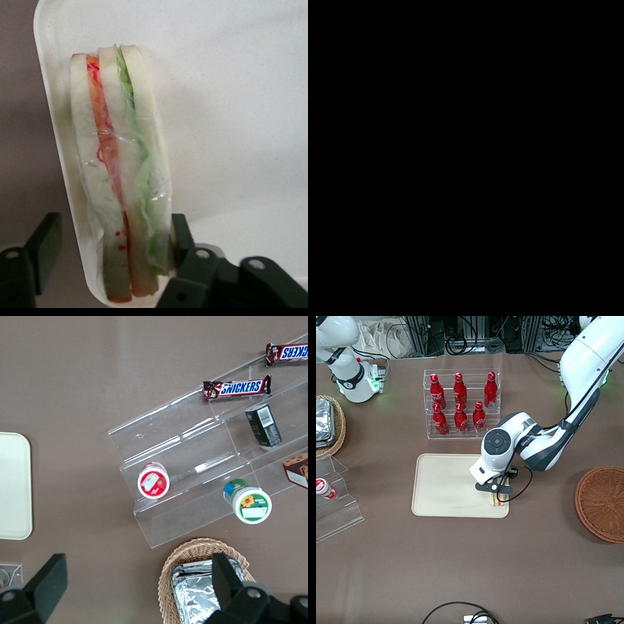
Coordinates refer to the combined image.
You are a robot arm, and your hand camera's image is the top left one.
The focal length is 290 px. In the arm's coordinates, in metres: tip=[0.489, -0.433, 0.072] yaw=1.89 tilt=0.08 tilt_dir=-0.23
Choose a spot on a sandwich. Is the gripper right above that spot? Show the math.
Sandwich: at (118, 173)
Spot straight below the gripper: (117, 225)
Offset right in the picture ~ 0.003 m
Offset up in the picture ~ 0.035 m
Picture right, in the arm's axes = (cos(yaw), sin(yaw)) = (cos(1.89), sin(1.89)) = (-0.314, 0.949)
Picture up, in the arm's axes = (-sin(yaw), cos(yaw)) = (-0.949, -0.314)
Move = offset right * picture right + offset up * picture up = 0.003 * (-0.314, 0.949) + 0.035 * (-0.949, -0.314) = (-0.034, -0.008) m
Target = tip + move = (0.489, -0.433) + (-0.034, -0.008) = (0.455, -0.441) m
Distance to move = sqrt((-0.034)**2 + (-0.008)**2) = 0.035 m
Lined up (within 0.02 m)? 0.035 >= 0.02, so no
